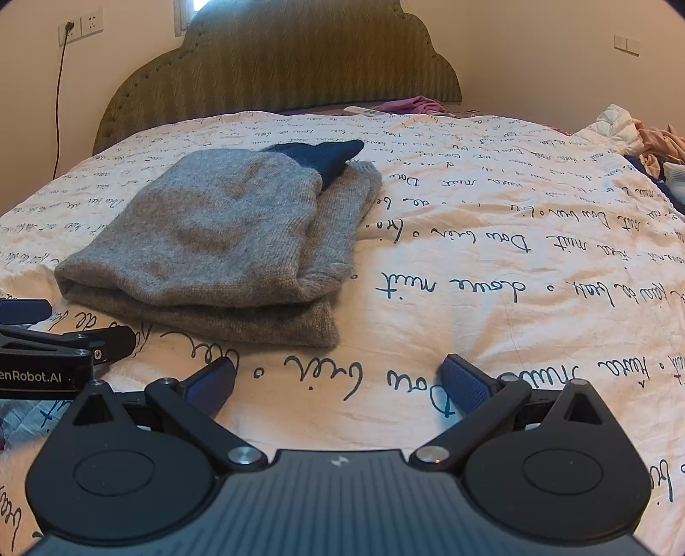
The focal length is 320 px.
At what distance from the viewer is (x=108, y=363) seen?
5.30 inches

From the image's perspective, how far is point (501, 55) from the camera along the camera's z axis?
1.43 metres

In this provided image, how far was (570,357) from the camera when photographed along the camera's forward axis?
0.13 m

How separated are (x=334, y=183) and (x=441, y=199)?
0.11 m

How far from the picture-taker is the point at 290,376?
13.6 cm

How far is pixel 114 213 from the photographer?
28.1cm

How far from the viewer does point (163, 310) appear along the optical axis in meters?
0.15

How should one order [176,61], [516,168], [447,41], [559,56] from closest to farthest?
[516,168] < [176,61] < [559,56] < [447,41]

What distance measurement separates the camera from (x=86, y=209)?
29.7 cm

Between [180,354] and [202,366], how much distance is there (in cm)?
1.5

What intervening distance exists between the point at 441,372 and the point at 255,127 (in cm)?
64.1

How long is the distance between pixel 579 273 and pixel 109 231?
0.34 m

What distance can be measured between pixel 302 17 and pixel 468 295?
1367 millimetres

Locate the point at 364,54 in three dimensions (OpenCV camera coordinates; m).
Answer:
(0.118, -1.098, 1.216)

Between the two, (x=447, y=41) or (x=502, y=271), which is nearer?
(x=502, y=271)

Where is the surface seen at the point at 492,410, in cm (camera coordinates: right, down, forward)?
(3.8, 3.1, 6.9)

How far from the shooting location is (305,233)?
158 millimetres

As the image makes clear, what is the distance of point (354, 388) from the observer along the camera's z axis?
131 mm

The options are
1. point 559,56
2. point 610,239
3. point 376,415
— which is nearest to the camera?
point 376,415

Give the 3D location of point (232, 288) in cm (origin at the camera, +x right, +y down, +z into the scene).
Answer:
(-4.6, 0.1, 13.4)

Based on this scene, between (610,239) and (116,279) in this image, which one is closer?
(116,279)

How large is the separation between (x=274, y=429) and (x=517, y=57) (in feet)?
7.29

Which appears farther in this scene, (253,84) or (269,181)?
(253,84)
